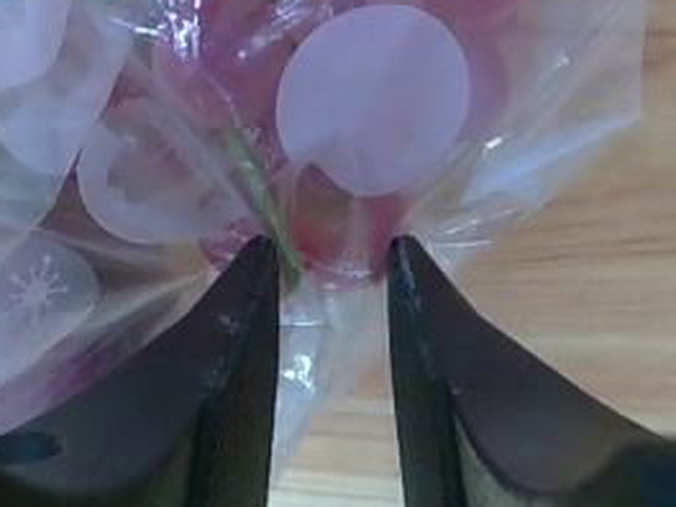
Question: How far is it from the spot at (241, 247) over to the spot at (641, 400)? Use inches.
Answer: roughly 3.2 in

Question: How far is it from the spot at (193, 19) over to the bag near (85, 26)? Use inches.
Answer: roughly 0.5 in

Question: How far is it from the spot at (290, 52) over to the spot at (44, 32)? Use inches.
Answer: roughly 1.2 in

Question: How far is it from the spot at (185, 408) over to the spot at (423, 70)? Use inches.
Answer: roughly 2.2 in

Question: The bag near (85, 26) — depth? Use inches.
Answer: roughly 4.7 in

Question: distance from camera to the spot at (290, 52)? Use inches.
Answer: roughly 4.7 in

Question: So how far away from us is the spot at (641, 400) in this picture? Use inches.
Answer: roughly 7.0 in

